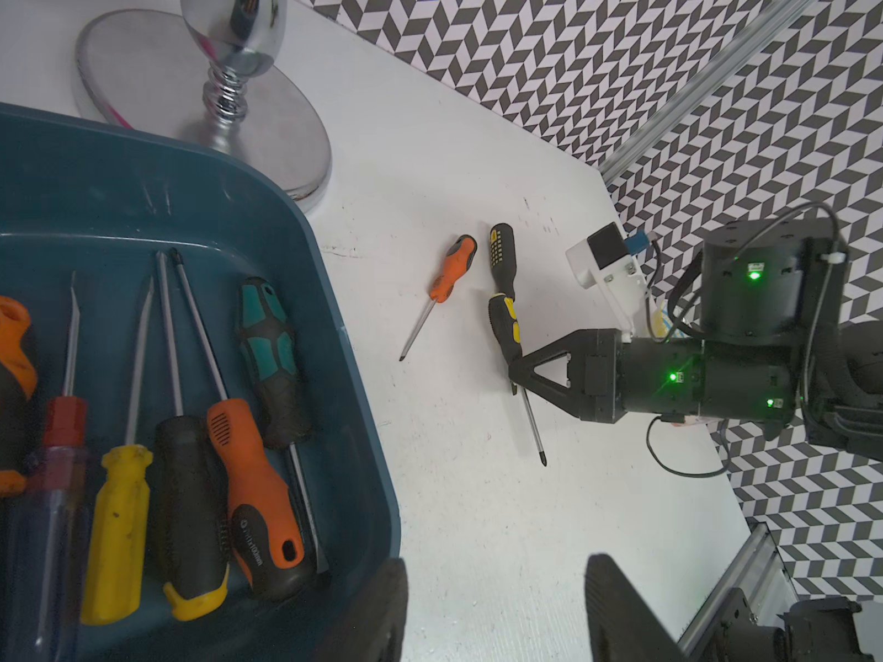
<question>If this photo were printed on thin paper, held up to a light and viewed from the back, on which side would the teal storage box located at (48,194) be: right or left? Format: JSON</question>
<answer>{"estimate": "right"}</answer>
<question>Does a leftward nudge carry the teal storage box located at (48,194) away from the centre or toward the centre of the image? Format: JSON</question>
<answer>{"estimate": "away from the centre"}</answer>
